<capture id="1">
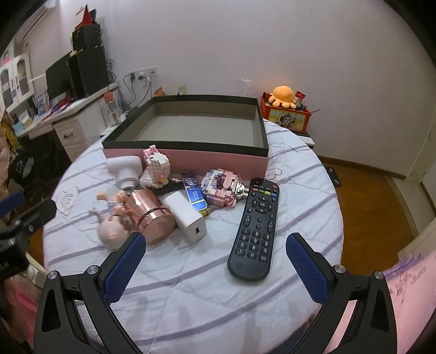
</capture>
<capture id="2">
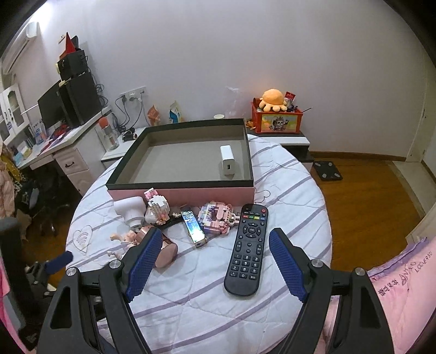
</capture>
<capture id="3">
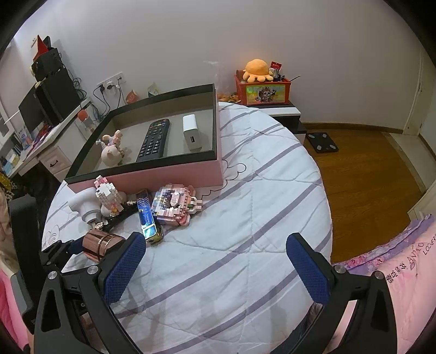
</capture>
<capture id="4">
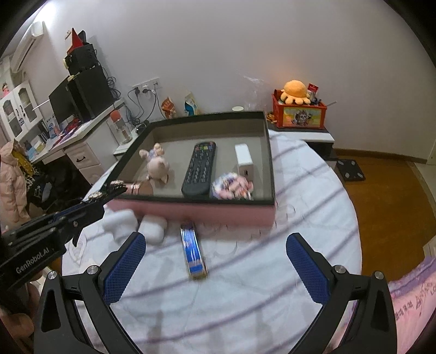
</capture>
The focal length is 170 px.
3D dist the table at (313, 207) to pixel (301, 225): 4 cm
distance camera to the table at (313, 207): 22 cm
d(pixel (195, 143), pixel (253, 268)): 29 cm
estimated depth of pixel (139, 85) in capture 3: 96 cm
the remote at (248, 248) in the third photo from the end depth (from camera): 22 cm
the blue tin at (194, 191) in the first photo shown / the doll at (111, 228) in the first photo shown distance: 12 cm
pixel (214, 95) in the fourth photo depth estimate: 106 cm
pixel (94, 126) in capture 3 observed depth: 93 cm
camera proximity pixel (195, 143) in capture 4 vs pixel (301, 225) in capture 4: pixel (301, 225) in capture 4
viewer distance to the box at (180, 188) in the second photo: 27 cm
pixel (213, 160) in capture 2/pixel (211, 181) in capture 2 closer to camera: pixel (211, 181) in capture 2
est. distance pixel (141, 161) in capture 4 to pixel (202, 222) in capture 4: 23 cm
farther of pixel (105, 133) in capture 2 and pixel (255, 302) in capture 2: pixel (105, 133) in capture 2
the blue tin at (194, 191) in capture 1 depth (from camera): 23 cm
